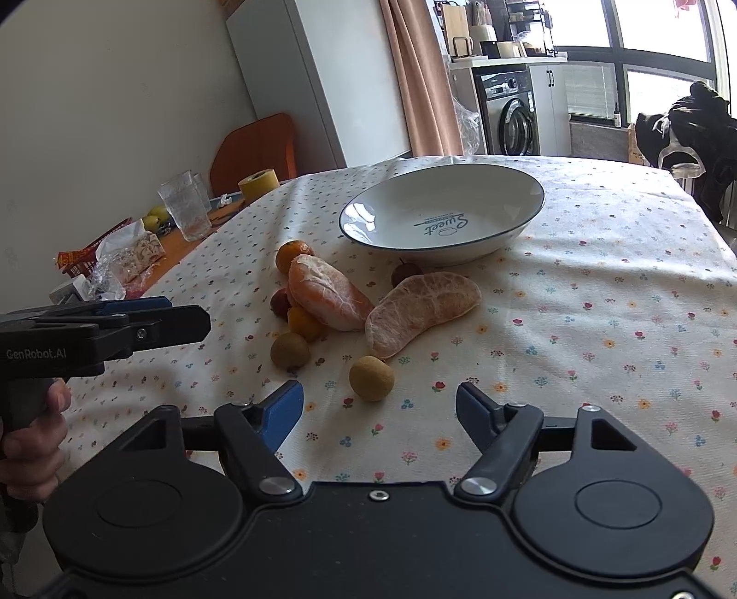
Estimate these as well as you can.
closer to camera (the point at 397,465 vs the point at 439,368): point at 397,465
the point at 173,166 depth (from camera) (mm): 1141
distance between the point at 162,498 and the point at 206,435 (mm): 35
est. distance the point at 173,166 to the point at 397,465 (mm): 1448
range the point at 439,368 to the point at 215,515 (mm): 178
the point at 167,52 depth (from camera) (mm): 914
